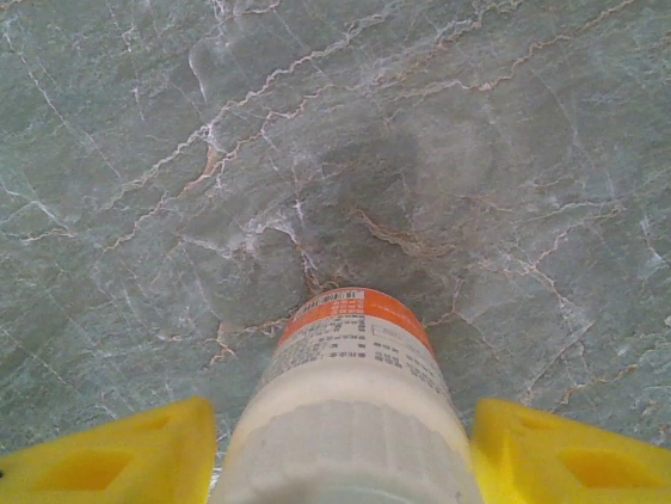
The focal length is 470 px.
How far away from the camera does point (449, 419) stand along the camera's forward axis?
79mm

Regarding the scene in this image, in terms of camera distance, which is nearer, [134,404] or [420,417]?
[420,417]

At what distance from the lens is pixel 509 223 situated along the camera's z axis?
129mm

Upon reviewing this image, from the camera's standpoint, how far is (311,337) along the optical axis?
0.323 ft

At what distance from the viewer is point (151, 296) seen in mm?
138

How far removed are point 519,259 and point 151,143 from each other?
0.356 feet

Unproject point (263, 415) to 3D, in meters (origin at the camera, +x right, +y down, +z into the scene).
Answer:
(-0.012, 0.026, 0.076)

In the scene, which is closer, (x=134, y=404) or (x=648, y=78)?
(x=648, y=78)

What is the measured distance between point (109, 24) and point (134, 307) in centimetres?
8.0

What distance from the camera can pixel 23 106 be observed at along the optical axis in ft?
0.430

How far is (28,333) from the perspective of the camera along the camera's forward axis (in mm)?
142

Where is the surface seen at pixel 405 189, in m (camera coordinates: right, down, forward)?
(0.019, -0.017, 0.129)

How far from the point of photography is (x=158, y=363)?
0.142m

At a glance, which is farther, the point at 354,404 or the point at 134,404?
the point at 134,404

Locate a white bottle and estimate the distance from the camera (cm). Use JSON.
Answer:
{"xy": [355, 345], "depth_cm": 9.0}

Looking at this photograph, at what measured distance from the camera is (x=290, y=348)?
0.098m

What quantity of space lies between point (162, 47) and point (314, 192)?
0.057m

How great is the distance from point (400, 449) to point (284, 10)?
11.1 centimetres
